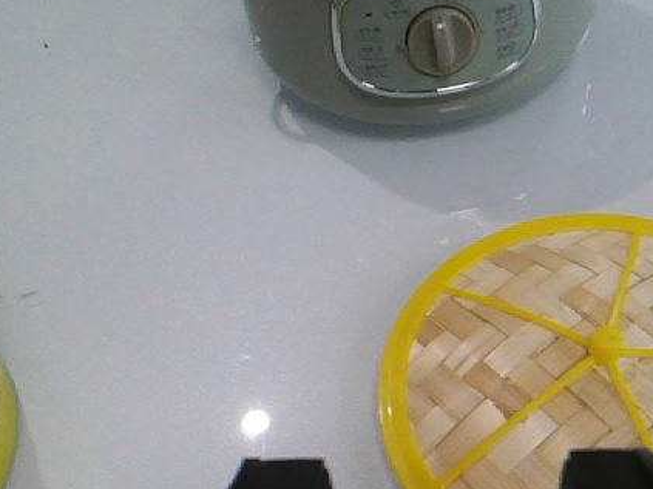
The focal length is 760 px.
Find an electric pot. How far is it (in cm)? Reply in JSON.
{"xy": [383, 36], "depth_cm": 43.8}
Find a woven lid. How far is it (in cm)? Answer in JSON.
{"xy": [576, 332], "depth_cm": 37.0}
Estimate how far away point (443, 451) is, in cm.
35.4
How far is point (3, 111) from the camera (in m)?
0.574
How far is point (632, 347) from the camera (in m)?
0.362
